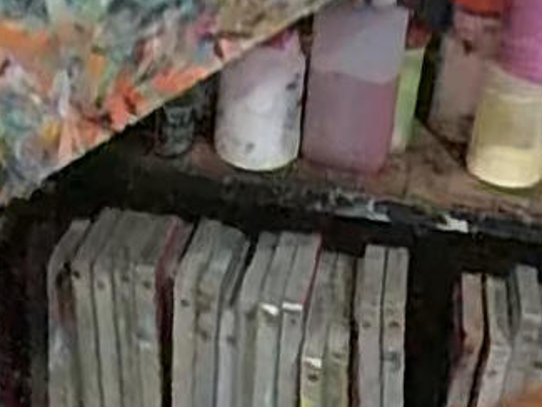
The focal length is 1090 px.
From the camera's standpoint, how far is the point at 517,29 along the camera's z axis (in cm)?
114.3

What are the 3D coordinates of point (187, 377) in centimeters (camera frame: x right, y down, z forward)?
(-10.0, 21.0, 131.2)

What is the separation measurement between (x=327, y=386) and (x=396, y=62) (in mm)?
384

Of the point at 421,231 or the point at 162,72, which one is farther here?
the point at 421,231

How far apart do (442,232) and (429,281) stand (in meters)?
0.09

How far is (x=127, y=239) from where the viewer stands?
1.24m

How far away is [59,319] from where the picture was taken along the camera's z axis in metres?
1.27

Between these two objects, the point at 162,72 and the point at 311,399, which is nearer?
the point at 162,72

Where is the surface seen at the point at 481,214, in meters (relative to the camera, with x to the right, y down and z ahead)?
(0.241, 0.012, 1.270)

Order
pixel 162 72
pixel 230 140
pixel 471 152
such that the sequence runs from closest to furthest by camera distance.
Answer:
pixel 162 72 → pixel 230 140 → pixel 471 152

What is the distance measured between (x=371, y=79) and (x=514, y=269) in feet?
0.95

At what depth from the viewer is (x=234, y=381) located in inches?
50.44

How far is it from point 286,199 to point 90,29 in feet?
1.32

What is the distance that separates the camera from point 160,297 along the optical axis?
1299mm

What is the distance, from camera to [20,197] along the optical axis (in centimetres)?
107.7

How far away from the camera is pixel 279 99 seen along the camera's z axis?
1.23 m

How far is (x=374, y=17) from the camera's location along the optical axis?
1.17 metres

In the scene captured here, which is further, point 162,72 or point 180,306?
point 180,306

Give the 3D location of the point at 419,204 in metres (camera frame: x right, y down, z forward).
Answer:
(0.172, 0.001, 1.276)

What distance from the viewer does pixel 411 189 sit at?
128.4 centimetres

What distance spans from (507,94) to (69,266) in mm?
533

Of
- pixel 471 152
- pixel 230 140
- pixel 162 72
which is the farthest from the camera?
pixel 471 152

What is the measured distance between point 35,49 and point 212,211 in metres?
0.40
